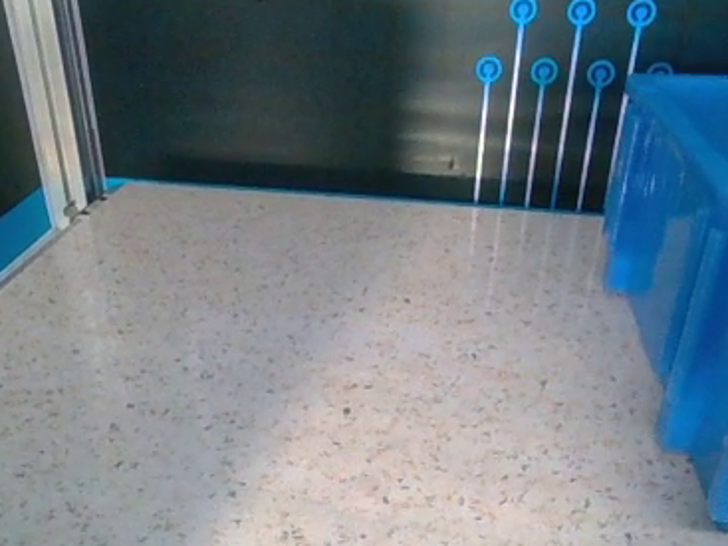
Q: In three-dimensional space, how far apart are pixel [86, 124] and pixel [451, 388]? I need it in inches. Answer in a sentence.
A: From pixel [86, 124] to pixel [451, 388] it is 15.4in.
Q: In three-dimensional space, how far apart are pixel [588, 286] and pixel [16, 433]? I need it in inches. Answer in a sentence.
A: From pixel [588, 286] to pixel [16, 433] it is 12.4in.
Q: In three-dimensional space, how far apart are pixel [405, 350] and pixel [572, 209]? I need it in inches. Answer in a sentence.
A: From pixel [405, 350] to pixel [572, 209] it is 9.7in.
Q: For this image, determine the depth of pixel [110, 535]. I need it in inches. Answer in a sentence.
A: The distance between the lens and pixel [110, 535] is 10.8in.
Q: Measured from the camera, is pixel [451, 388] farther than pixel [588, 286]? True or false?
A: False
